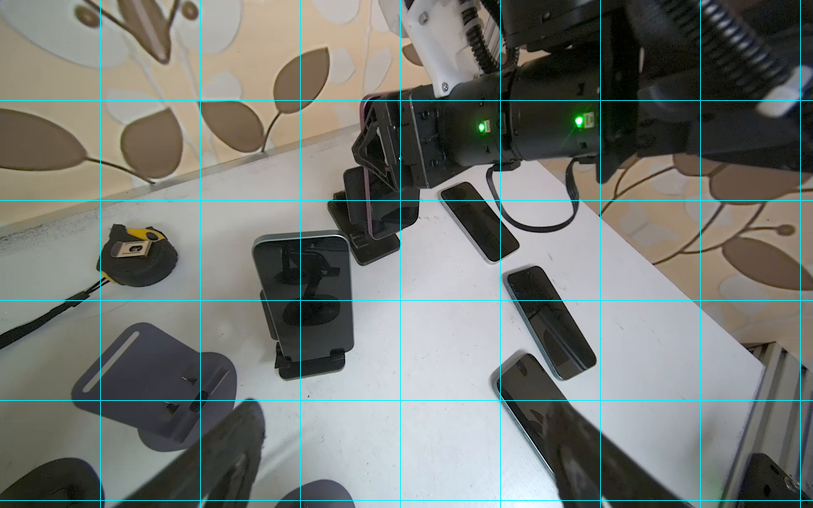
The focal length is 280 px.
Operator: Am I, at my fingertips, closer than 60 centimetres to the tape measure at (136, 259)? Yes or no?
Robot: Yes.
